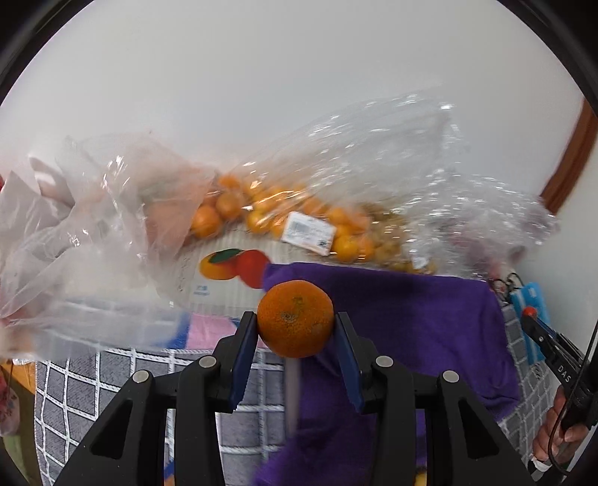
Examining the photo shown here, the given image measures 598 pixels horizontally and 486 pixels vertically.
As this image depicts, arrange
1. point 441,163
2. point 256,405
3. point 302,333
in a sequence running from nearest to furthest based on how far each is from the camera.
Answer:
point 302,333 < point 256,405 < point 441,163

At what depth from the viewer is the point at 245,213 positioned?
10.89 inches

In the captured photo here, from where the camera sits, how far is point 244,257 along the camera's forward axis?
260 mm

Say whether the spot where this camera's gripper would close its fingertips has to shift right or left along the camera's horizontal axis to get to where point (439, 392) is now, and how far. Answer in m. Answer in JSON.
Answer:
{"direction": "right", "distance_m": 0.049}

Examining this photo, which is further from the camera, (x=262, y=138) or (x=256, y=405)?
(x=262, y=138)

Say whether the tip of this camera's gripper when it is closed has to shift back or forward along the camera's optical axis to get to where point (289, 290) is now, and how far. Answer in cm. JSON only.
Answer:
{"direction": "back", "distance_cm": 2.0}

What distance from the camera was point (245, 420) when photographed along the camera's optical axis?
155 mm

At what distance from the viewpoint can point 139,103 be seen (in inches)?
7.77

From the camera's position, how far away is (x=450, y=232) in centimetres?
24.7

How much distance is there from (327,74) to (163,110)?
0.212 meters

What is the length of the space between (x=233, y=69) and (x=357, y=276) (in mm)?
278

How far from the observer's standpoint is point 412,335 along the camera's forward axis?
233mm

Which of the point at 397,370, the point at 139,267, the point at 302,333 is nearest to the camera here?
the point at 397,370

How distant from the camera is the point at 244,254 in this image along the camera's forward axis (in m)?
0.263

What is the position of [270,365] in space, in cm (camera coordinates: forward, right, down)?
(19.1, -2.2, 9.6)

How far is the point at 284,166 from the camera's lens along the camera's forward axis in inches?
9.43

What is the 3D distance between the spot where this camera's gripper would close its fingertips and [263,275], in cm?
12.1

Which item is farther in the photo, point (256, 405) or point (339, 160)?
point (339, 160)

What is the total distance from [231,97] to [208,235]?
17.5cm

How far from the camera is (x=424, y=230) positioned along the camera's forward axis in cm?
25.6

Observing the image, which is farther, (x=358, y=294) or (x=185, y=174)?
(x=358, y=294)

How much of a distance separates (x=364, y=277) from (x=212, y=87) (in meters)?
0.286

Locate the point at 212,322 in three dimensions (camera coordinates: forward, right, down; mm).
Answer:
(206, -80, 61)

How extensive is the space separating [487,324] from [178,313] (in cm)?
41.0

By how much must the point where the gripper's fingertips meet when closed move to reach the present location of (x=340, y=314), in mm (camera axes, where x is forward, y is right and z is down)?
(-24, 22, -8)

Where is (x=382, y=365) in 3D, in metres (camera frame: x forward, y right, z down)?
(0.071, 0.031, 0.037)

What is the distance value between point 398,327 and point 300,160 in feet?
0.707
